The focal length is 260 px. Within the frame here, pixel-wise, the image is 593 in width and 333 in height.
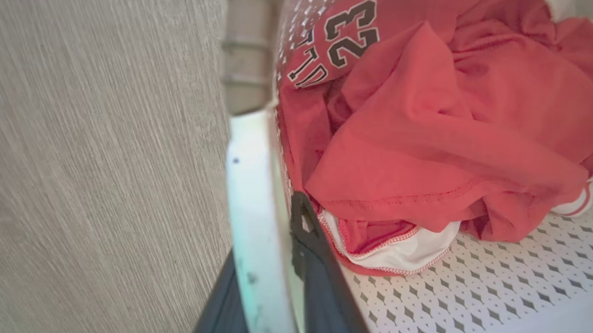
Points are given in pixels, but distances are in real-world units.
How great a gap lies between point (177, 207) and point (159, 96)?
0.099 meters

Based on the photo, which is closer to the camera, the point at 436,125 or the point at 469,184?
the point at 436,125

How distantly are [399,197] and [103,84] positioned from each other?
9.12 inches

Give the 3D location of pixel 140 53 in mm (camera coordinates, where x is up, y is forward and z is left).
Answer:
(87, 191, 121)

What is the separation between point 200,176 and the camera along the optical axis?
0.745 ft

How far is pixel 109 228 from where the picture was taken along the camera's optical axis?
0.229 metres

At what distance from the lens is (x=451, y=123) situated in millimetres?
122

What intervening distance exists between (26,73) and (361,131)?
0.254m

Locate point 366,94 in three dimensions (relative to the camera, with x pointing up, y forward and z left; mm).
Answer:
(40, 142, -38)

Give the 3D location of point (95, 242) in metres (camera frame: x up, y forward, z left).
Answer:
(-0.072, 0.231, 0.190)

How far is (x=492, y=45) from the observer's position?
0.155m

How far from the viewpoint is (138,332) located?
270 mm

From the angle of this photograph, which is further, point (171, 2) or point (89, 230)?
point (89, 230)

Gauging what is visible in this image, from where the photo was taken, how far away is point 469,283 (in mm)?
179

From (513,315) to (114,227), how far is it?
12.40 inches

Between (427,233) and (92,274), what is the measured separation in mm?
305

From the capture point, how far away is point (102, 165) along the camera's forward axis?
0.211 metres

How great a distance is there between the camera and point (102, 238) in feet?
0.758

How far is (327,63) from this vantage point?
0.149 m

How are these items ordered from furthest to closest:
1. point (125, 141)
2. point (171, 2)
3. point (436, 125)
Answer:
point (125, 141) > point (171, 2) > point (436, 125)

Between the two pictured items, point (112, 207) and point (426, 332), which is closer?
point (426, 332)

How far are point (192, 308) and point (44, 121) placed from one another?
0.222 metres

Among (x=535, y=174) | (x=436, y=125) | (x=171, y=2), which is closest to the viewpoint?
(x=436, y=125)
